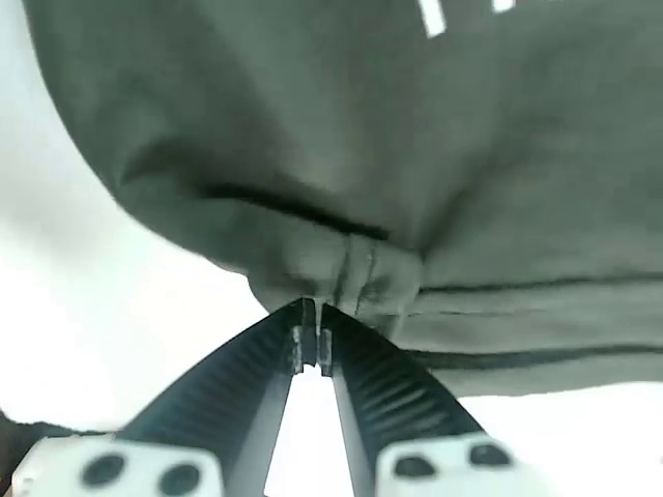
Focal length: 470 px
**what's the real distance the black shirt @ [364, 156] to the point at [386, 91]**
~1.7 cm

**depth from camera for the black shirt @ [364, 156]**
~12.3 cm

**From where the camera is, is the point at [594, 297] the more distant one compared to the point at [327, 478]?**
No

